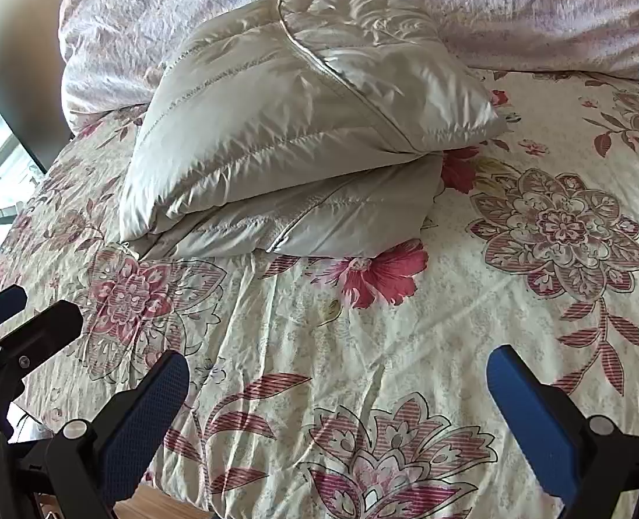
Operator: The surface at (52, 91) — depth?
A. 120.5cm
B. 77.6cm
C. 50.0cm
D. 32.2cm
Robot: B
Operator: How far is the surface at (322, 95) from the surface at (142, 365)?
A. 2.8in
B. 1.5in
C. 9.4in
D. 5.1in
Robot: C
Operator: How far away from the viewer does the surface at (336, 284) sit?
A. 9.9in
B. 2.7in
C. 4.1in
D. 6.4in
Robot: A
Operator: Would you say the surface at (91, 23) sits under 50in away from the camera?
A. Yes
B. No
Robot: A
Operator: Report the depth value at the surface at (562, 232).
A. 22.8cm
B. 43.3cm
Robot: A
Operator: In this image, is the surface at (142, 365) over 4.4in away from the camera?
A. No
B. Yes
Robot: B
